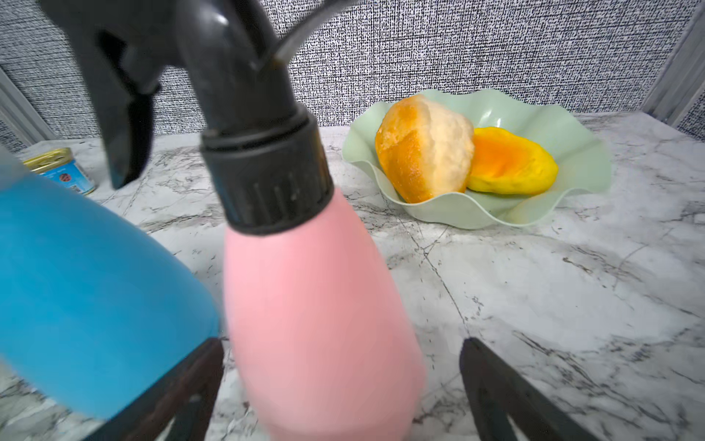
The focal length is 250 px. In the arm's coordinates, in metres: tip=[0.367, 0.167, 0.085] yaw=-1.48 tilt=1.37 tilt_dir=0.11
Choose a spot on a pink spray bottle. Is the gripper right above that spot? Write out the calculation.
Pink spray bottle: at (316, 305)
Where the gripper would land: (345, 354)
Gap right in the picture: about -0.005 m
Gap up in the picture: about -0.001 m
Picture right, in the arm's axes = (cos(yaw), sin(yaw)) = (cos(-1.48), sin(-1.48)) = (0.091, -0.996)
Picture up, in the arm's axes = (-sin(yaw), cos(yaw)) = (0.996, 0.091)
Move = gap right * picture right + gap up * picture up = -0.005 * (0.091, -0.996) + (-0.001) * (0.996, 0.091) = (-0.001, 0.005) m
New position = tip + move = (0.367, 0.167) + (-0.001, 0.005) = (0.366, 0.172) m
Distance to move = sqrt((-0.001)^2 + 0.005^2) = 0.005 m
Lined up (within 0.02 m)? 0.005 < 0.02, so yes
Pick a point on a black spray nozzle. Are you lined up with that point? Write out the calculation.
Black spray nozzle: at (213, 76)
Where the gripper would land: (345, 354)
Gap right in the picture: about -0.018 m
Gap up in the picture: about 0.015 m
Picture right, in the arm's axes = (cos(yaw), sin(yaw)) = (cos(-1.48), sin(-1.48)) = (0.091, -0.996)
Picture up, in the arm's axes = (-sin(yaw), cos(yaw)) = (0.996, 0.091)
Move = gap right * picture right + gap up * picture up = -0.018 * (0.091, -0.996) + 0.015 * (0.996, 0.091) = (0.013, 0.019) m
New position = tip + move = (0.367, 0.167) + (0.013, 0.019) = (0.380, 0.186) m
Distance to move = sqrt(0.013^2 + 0.019^2) = 0.023 m
Lined up (within 0.02 m)? 0.023 >= 0.02, so no
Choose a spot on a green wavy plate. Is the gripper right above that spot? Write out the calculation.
Green wavy plate: at (553, 125)
Where the gripper would land: (345, 354)
Gap right in the picture: about 0.209 m
Gap up in the picture: about 0.204 m
Picture right, in the arm's axes = (cos(yaw), sin(yaw)) = (cos(-1.48), sin(-1.48)) = (0.091, -0.996)
Picture up, in the arm's axes = (-sin(yaw), cos(yaw)) = (0.996, 0.091)
Move = gap right * picture right + gap up * picture up = 0.209 * (0.091, -0.996) + 0.204 * (0.996, 0.091) = (0.222, -0.190) m
New position = tip + move = (0.367, 0.167) + (0.222, -0.190) = (0.589, -0.023) m
Distance to move = sqrt(0.222^2 + (-0.190)^2) = 0.292 m
Lined up (within 0.02 m)? 0.292 >= 0.02, so no
